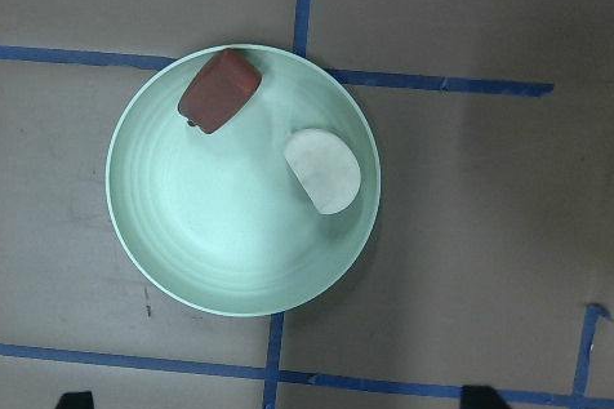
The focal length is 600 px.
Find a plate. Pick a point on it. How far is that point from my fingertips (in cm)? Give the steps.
Where the fingertips would meet: pixel (273, 406), depth ≈ 16.0 cm
Plate: pixel (216, 221), depth ≈ 46.0 cm
Forward = object depth - fingertip depth = 46.0 - 16.0 = 30.0 cm
Right of the fingertips ≈ -2.1 cm
Down from the fingertips ≈ -3.5 cm
Total distance = √(forward² + right² + down²) = √(30.0² + (-2.1)² + (-3.5)²) = 30.3 cm
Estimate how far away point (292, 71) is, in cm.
43.0
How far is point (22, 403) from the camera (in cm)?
49.8
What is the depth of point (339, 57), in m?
0.442
